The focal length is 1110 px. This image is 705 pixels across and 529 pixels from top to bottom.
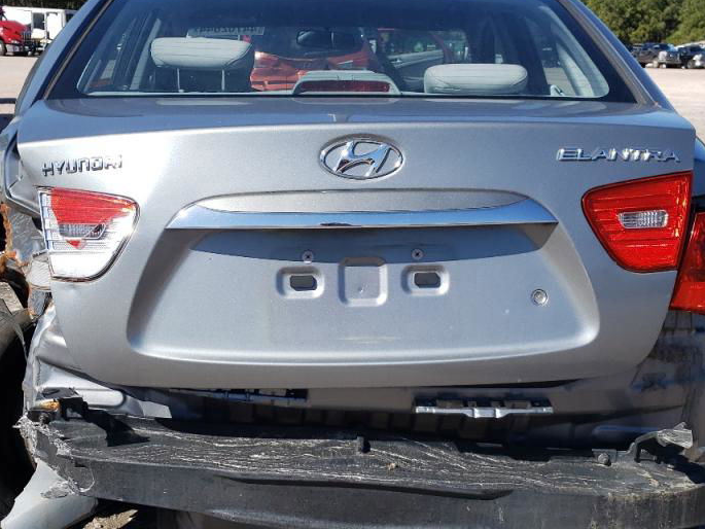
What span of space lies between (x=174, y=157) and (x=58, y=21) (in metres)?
57.8

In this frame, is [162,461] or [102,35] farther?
[102,35]

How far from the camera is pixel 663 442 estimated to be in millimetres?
2612

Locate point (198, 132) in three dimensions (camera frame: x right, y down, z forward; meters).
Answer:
(-0.35, -0.30, 2.47)

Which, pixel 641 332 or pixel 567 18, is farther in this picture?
pixel 567 18

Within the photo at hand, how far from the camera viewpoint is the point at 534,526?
8.22 feet

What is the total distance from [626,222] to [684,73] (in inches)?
2172

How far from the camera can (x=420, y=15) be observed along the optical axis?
3616 mm

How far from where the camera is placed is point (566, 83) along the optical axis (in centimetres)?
339

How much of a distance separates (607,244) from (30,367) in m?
1.45

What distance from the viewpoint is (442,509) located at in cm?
251

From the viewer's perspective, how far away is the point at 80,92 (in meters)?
3.11

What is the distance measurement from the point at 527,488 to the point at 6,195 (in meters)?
1.53

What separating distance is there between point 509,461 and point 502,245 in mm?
506

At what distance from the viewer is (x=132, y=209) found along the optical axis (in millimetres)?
2469

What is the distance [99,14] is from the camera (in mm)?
3546

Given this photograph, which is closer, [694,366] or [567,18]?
[694,366]

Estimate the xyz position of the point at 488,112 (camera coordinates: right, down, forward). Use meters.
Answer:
(0.33, -0.37, 2.69)

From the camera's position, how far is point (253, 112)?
2647 mm

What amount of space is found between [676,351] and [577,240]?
1.37ft

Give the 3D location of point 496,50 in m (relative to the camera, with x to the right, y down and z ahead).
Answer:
(0.48, -0.70, 3.65)
